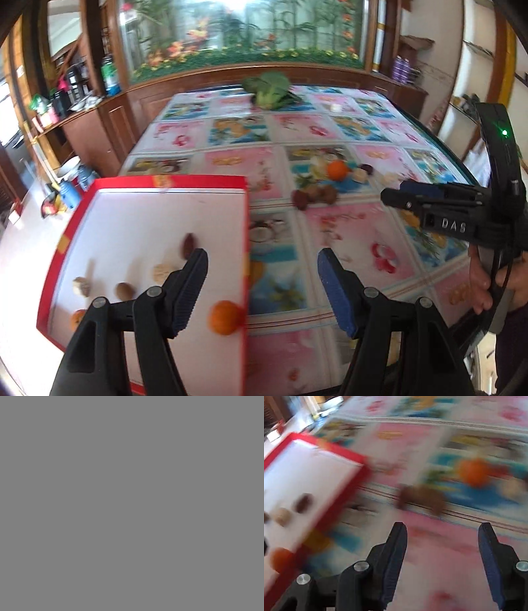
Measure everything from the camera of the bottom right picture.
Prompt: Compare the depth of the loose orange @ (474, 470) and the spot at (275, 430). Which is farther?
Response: spot at (275, 430)

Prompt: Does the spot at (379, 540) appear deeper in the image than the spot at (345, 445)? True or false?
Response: False.

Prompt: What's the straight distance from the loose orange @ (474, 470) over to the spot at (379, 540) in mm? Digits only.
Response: 121

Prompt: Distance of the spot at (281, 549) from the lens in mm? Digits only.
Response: 215

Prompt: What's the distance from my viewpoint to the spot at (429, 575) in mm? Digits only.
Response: 173

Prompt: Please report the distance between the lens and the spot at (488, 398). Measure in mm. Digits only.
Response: 301

